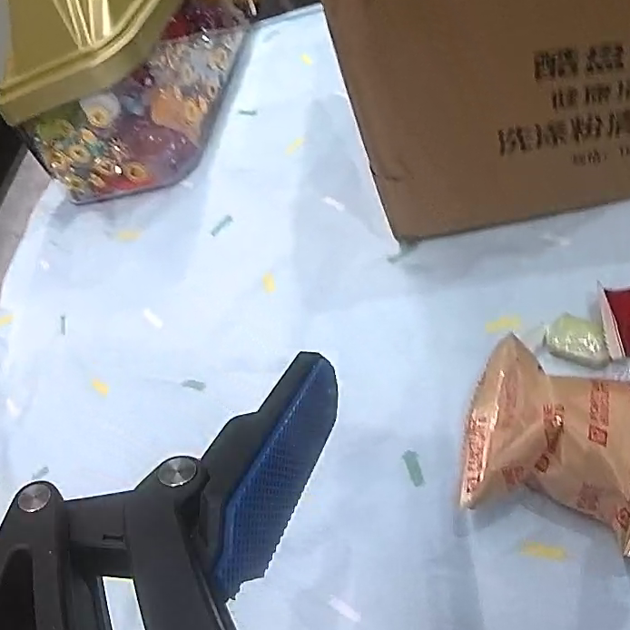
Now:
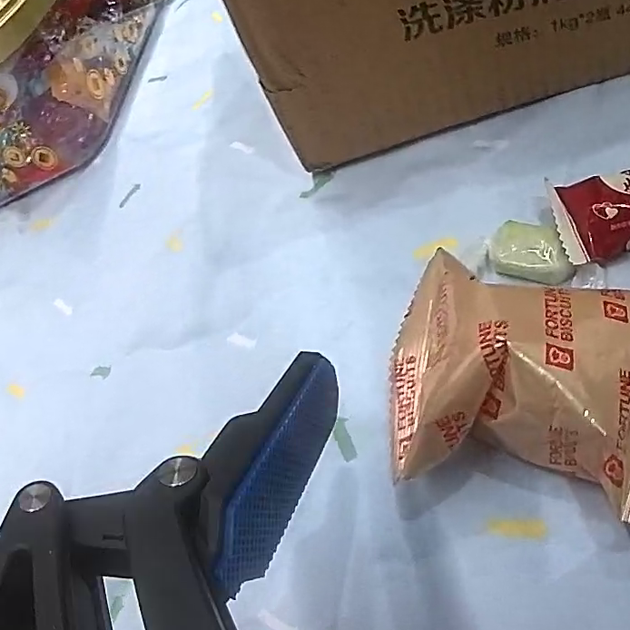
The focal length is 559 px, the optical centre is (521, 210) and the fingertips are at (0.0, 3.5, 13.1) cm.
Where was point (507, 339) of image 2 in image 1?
[563, 419]
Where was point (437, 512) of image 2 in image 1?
[486, 534]
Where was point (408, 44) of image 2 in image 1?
[502, 157]
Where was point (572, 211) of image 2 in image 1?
[616, 314]
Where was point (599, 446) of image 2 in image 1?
[616, 500]
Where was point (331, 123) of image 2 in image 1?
[424, 206]
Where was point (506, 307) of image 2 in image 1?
[562, 392]
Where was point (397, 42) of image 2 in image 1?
[492, 154]
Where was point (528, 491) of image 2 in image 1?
[559, 526]
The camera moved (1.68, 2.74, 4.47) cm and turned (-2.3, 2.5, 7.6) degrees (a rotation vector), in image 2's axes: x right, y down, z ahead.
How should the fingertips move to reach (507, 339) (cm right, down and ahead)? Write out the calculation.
Same point in image 1: (563, 419)
Lens distortion: small
Corrected for the turn = (563, 419) rotated by (2.3, -2.5, -7.6) degrees = (564, 388)
Parallax in x = 564 - 507 = 57 px
Pixels from centre = 564 - 521 = 43 px
Depth = (focal length * move right - pixels from centre * move ahead) / parallax = (559 * 1.68 - 43 * 4.47) / 57 = (939.12 - 192.21) / 57 = 746.91 / 57 = 13.1 cm
Right of the camera = (x - centre x) * depth / focal length = (507 - 521) * 13.1 / 559 = -0.3 cm
Down from the camera = (y - centre y) * depth / focal length = (339 - 210) * 13.1 / 559 = 3.0 cm
From the fingertips = (right, down, depth) - fingertips = (-0.3, 3.0, 13.1) - (0.0, 3.5, 13.1) = (-0.3, -0.5, 0.0) cm
Between the fingers? yes
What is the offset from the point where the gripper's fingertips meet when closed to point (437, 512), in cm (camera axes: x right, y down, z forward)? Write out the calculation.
Same point in image 1: (486, 534)
Lens distortion: too large to triangulate
Estimated depth ~ 13.5 cm
Right of the camera ~ -2.3 cm
Down from the camera ~ 8.2 cm
From the fingertips = (right, down, depth) - fingertips = (-2.3, 8.2, 13.5) - (0.0, 3.5, 13.1) = (-2.3, 4.7, 0.4) cm
Between the fingers? no
